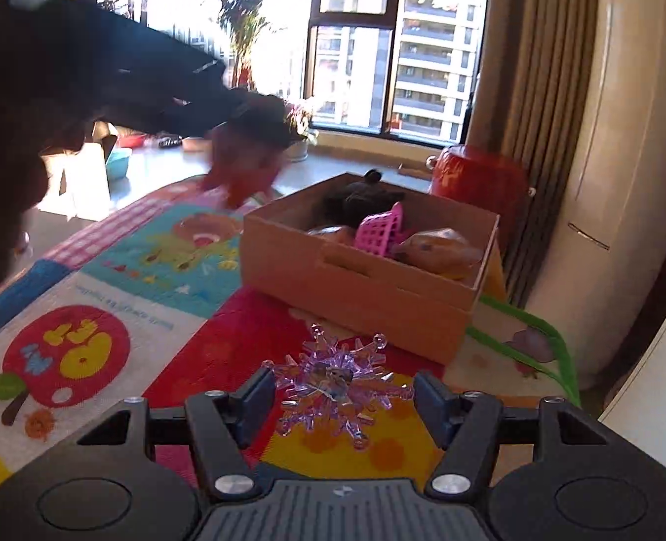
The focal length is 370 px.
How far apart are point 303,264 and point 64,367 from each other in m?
0.213

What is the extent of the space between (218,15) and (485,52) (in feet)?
8.364

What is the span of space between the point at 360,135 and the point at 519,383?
2782 millimetres

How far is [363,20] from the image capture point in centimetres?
238.3

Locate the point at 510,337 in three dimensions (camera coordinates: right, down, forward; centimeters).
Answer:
(15.8, 5.9, 29.4)

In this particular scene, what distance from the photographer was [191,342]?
27.2 centimetres

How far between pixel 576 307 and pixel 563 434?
0.934 metres

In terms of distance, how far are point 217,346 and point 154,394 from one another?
0.213 ft

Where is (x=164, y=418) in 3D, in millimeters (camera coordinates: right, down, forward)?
(-43, 37, 80)

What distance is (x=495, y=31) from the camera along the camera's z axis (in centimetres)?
81.5

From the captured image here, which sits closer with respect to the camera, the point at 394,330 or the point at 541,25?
the point at 394,330

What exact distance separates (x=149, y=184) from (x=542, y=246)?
2314mm

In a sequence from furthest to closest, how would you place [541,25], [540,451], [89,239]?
[541,25]
[89,239]
[540,451]

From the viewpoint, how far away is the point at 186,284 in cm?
33.9

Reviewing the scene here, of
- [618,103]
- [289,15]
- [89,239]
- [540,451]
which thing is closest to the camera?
[540,451]

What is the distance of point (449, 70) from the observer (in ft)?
7.904

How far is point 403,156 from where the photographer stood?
273.2cm

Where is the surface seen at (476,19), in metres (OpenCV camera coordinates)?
(1.050, -1.902, 2.126)

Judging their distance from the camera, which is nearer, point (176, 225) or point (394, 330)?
point (394, 330)

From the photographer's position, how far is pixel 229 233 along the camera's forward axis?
429 millimetres

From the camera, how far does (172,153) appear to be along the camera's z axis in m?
2.895

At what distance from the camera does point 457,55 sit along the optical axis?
2.323 m

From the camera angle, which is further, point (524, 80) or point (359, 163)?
point (359, 163)
